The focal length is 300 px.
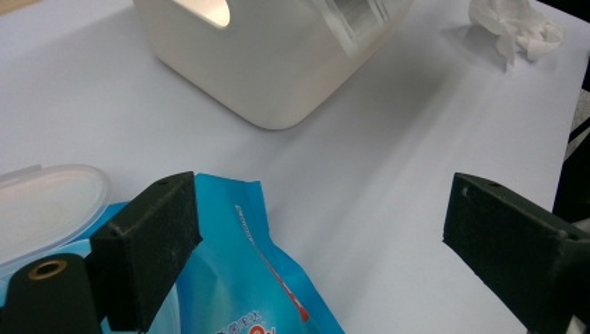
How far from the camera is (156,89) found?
0.864ft

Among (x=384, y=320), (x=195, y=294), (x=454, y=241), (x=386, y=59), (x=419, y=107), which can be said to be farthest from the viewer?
(x=386, y=59)

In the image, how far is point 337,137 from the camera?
260 millimetres

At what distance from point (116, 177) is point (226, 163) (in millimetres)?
78

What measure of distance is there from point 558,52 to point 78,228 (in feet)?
1.695

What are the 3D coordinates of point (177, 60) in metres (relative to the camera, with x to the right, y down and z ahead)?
(-0.096, -0.087, 0.246)

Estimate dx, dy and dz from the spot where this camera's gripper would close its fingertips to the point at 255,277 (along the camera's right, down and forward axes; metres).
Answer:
(-0.027, 0.041, 0.018)

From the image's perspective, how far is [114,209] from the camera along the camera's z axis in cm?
14.9

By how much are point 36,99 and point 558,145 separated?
466mm

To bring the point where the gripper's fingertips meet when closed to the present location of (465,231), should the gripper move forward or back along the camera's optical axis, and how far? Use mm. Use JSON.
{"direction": "back", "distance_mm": 25}

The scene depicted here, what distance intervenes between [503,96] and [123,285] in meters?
0.373

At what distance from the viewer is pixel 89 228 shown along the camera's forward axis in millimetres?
142

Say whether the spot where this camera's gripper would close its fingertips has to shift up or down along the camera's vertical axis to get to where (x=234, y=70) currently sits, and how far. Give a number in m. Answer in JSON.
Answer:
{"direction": "up", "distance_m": 0.074}

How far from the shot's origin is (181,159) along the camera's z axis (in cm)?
23.0

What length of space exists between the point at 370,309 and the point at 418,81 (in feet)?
0.760

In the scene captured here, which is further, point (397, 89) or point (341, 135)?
point (397, 89)

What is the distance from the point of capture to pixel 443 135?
0.277m

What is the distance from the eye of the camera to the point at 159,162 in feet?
0.743

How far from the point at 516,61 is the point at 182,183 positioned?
41.6 cm

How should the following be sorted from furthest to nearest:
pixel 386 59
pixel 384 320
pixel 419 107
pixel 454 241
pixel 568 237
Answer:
pixel 386 59, pixel 419 107, pixel 384 320, pixel 454 241, pixel 568 237

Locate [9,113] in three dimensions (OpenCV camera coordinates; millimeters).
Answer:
(-223, -42, 233)

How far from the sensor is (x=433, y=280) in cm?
20.4

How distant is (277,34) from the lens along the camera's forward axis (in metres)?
0.164

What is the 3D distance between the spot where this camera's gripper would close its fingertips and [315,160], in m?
0.132

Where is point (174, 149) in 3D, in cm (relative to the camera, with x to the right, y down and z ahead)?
(-9.4, -1.4, 23.4)

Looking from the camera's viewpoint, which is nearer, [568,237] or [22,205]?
[568,237]
